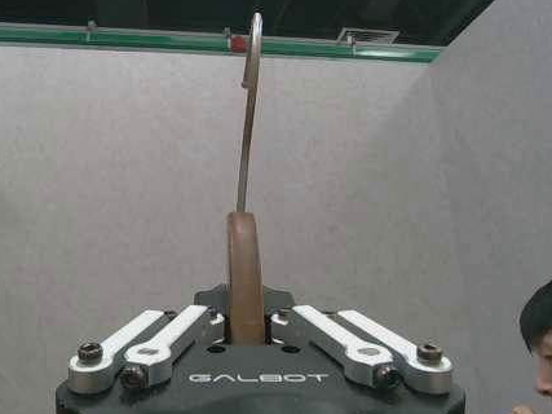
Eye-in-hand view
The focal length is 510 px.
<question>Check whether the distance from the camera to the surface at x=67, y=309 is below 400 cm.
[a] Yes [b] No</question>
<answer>[a]</answer>
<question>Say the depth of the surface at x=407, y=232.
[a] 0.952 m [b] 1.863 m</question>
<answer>[b]</answer>
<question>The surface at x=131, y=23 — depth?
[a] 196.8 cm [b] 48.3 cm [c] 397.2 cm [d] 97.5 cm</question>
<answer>[c]</answer>
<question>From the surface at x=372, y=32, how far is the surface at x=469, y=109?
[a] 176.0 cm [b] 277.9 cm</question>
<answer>[b]</answer>
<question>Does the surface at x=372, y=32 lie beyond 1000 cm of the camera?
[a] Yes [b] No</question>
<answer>[b]</answer>
